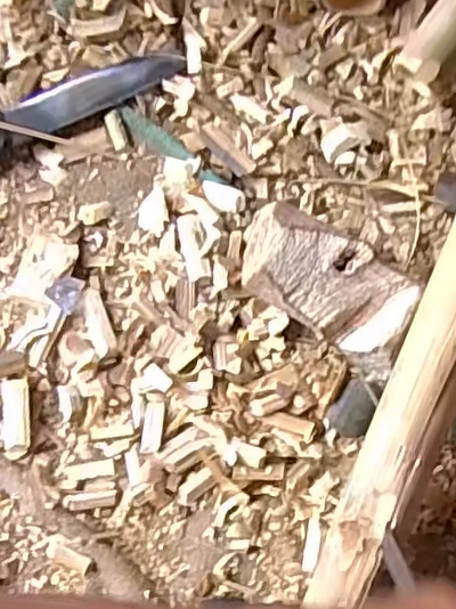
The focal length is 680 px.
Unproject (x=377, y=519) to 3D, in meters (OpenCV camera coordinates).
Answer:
(0.107, 0.153, 0.463)

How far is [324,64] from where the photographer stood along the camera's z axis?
59.7 cm

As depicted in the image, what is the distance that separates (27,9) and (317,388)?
39.5cm

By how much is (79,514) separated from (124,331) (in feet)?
0.489

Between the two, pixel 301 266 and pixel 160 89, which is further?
pixel 160 89

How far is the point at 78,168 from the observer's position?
23.20 inches

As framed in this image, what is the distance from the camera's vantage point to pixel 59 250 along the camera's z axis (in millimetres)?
569

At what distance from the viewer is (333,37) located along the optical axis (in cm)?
59.4

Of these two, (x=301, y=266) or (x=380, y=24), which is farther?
(x=380, y=24)

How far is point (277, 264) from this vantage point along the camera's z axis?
511 millimetres

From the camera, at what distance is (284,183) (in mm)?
583

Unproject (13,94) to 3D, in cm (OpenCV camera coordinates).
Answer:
(-17.3, -16.9, 59.5)

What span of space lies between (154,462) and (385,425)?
18.7 cm

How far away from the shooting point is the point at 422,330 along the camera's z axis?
1.586 feet

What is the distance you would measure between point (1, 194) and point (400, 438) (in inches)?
14.77

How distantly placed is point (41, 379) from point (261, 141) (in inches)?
10.43

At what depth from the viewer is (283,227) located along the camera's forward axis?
0.509m

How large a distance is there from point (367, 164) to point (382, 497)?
0.908 feet

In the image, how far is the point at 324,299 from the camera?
517 mm

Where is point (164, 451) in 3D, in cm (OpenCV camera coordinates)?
(-5.0, 11.9, 54.3)
